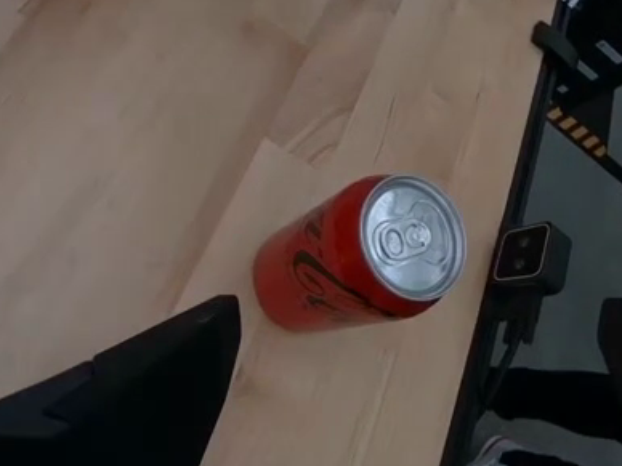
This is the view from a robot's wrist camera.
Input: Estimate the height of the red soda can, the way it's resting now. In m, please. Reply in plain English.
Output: I'd say 0.124 m.
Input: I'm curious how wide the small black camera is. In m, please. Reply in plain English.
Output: 0.048 m or so.
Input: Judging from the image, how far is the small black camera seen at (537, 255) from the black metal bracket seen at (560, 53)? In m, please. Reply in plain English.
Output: Estimated: 0.239 m.
